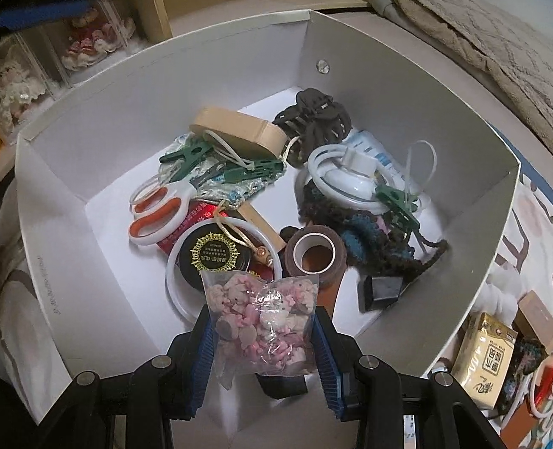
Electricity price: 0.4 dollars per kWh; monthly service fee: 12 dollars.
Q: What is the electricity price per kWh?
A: The electricity price is 0.4 dollars per kWh.
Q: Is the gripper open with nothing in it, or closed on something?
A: Closed on something
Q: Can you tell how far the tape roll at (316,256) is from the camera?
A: 7.2 inches
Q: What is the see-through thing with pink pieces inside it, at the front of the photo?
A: A clear plastic bag
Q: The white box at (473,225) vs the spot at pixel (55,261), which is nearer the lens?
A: the spot at pixel (55,261)
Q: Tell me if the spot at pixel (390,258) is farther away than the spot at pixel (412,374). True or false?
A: true
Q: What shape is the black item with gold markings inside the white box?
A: Round
